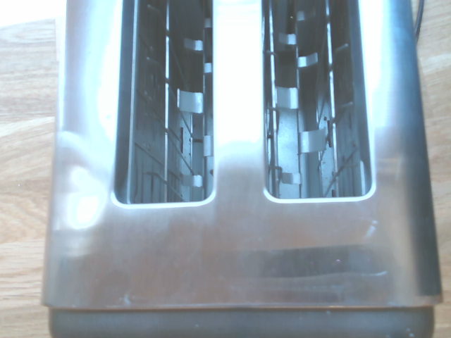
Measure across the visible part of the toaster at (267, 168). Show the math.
Physical size: about 13.9 cm
Endpoints: (53, 168), (428, 168)
Size in the image = 428 - 53 = 375 px
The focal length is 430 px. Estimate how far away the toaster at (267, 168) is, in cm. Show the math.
Distance from the camera = focal length * physical size / size in the image = 430 * 13.9 / 375 = 15.9 cm
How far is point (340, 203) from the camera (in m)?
0.15
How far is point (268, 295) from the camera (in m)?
0.14
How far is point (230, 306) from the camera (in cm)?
14.6
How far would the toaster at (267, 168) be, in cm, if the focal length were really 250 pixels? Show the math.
Distance from the camera = focal length * physical size / size in the image = 250 * 13.9 / 375 = 9.3 cm
